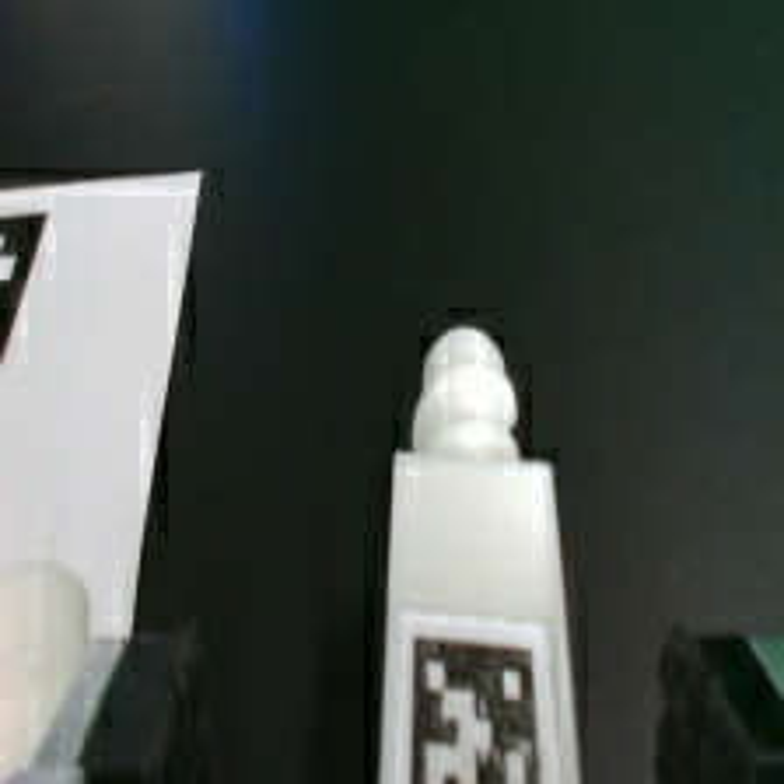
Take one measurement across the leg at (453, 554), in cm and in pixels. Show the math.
Real size ≈ 3.0 cm
Edge pixels: (390, 554), (558, 554)
Size in the image = 558 - 390 = 168 px
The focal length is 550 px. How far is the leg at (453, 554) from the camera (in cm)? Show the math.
Depth = focal length × real size / size in the image = 550 × 3.0 / 168 = 9.8 cm
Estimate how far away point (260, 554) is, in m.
0.14
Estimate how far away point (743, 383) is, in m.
0.16
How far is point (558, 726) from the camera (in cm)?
8.5
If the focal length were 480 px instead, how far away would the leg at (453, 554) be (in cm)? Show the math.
Depth = focal length × real size / size in the image = 480 × 3.0 / 168 = 8.6 cm
